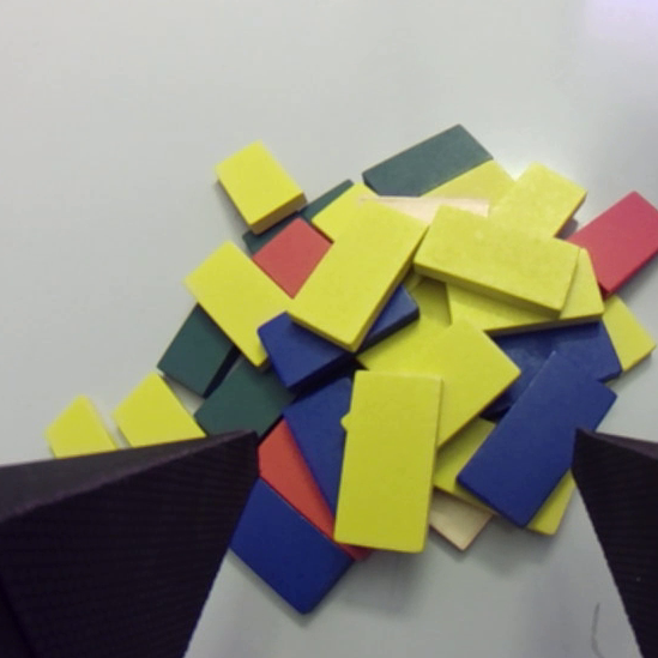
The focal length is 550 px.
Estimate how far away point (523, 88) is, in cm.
20.7
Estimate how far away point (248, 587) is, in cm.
13.1
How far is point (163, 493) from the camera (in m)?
0.071
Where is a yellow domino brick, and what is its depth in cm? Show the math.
Pixel: (394, 400)
Edge pixels: (344, 456), (433, 466)
Apparent span = √((433 - 344)² + (466 - 456)²) = 90 px
Physical span ≈ 2.1 cm
Depth = focal length · physical span / apparent span = 550 · 2.1 / 90 = 12.8 cm
